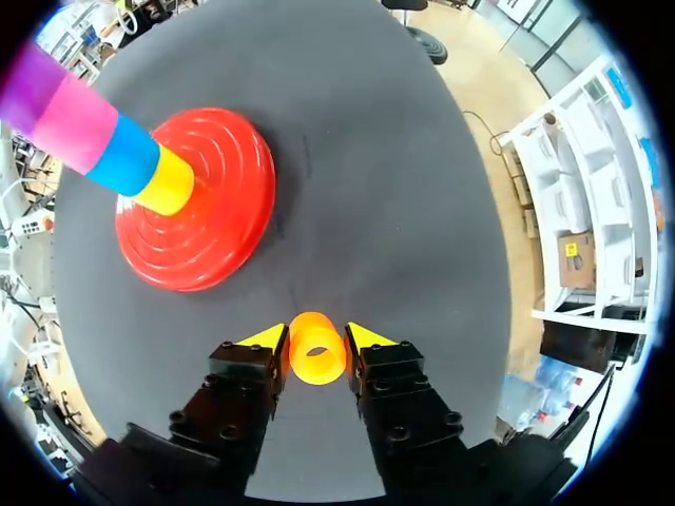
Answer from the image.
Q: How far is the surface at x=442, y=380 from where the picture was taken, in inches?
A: around 6.3 in
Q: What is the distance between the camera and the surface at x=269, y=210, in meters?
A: around 0.167 m
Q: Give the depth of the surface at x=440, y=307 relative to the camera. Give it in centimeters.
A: around 16.7 cm
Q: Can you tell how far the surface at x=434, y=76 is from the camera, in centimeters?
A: around 18.3 cm
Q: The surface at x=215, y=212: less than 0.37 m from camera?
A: yes
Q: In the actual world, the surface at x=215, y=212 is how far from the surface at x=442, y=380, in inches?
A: around 9.6 in
